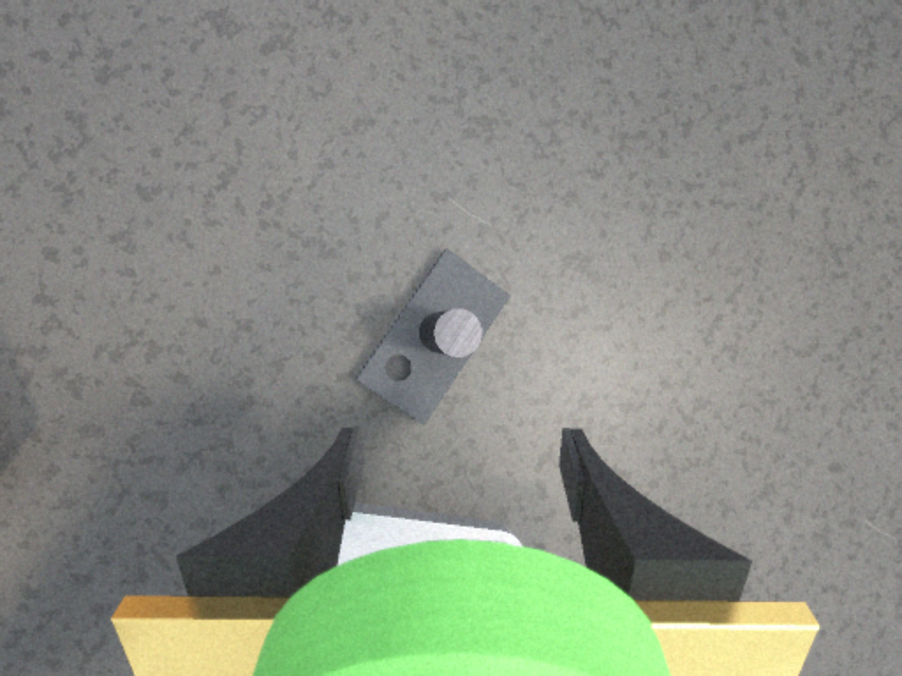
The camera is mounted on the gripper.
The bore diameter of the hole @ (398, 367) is 11 mm.
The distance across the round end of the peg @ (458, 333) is 18 mm.
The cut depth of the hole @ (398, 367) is 6 mm.
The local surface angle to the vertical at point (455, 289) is 90°.
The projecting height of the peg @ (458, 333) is 39 mm.
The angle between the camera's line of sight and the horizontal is 79°.
